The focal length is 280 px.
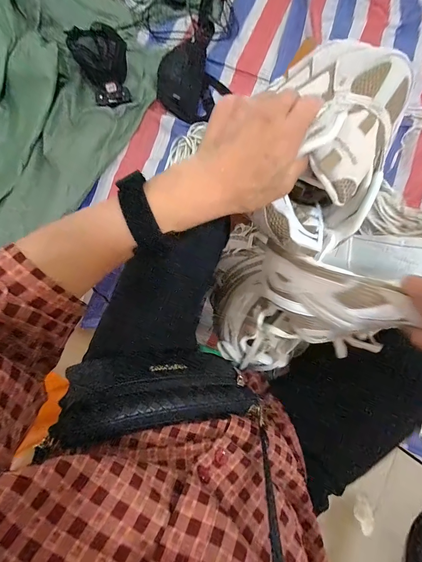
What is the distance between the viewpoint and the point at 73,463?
7.67 inches

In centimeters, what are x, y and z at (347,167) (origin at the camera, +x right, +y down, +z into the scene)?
(11.6, -9.6, 23.6)

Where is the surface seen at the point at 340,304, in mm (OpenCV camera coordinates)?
(119, 22, 257)

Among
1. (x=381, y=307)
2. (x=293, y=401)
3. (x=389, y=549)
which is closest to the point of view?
(x=381, y=307)

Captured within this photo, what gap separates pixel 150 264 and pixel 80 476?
0.201 meters

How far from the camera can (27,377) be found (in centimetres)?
20.7

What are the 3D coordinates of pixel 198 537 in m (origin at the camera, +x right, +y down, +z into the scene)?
(-0.008, 0.179, 0.194)

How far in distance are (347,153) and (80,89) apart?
980mm

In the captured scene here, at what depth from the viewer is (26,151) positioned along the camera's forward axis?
84.9 centimetres

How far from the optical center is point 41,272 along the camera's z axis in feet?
0.664

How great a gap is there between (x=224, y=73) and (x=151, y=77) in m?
0.243

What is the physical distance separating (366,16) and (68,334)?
1346mm

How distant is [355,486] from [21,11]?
170.6 cm

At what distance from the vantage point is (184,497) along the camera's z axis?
0.689 ft

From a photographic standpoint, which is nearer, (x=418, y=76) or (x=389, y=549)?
(x=389, y=549)

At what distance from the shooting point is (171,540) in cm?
19.1

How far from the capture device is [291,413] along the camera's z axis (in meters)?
0.393

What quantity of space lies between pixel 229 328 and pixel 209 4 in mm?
1145

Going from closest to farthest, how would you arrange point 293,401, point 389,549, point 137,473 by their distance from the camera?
point 137,473
point 293,401
point 389,549

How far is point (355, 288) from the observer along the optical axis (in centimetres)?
24.4

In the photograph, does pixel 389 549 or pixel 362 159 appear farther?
pixel 389 549

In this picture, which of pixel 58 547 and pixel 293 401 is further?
pixel 293 401

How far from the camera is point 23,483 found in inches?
6.53
